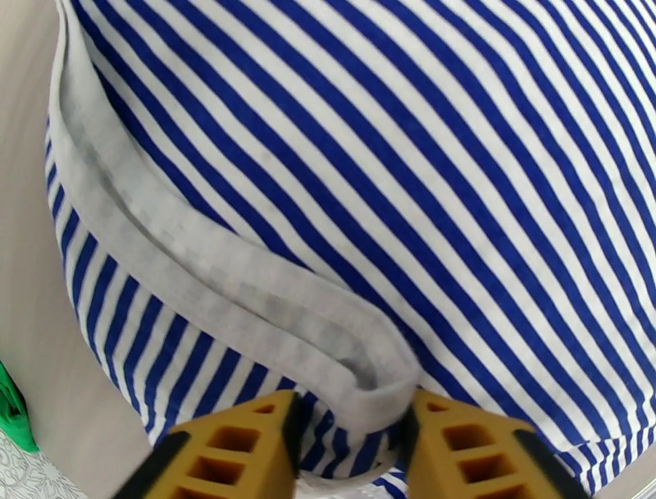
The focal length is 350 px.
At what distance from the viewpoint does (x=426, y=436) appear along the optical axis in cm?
6.5

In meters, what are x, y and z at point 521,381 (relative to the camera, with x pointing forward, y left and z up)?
(0.095, -0.061, -0.045)

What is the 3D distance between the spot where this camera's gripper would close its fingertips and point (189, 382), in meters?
0.048

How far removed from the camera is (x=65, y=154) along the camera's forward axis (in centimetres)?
7.4

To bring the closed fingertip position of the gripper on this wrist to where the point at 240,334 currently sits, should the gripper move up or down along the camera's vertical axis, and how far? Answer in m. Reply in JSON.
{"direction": "up", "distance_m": 0.025}

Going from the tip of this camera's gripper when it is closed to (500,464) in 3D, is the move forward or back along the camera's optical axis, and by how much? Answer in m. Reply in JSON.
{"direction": "back", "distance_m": 0.035}

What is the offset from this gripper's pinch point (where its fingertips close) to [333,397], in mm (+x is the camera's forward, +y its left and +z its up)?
(-13, 3, 12)

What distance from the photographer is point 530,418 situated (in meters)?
0.098

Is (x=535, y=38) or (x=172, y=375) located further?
(x=172, y=375)

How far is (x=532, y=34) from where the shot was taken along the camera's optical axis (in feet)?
0.220

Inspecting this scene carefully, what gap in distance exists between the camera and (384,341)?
0.082 meters

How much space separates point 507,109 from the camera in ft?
0.246

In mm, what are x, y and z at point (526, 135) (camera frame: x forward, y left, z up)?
(76, -49, 28)

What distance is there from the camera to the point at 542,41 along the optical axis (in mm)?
67

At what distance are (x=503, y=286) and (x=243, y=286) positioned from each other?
69mm

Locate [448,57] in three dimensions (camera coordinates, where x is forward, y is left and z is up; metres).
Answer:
(0.072, -0.027, 0.046)

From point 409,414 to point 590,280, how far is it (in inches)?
2.71

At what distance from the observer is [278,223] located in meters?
0.085

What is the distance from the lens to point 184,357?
0.090 m

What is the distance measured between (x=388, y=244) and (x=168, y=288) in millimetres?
59

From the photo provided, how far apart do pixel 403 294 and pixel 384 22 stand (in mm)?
70

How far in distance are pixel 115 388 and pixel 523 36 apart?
7.75 inches
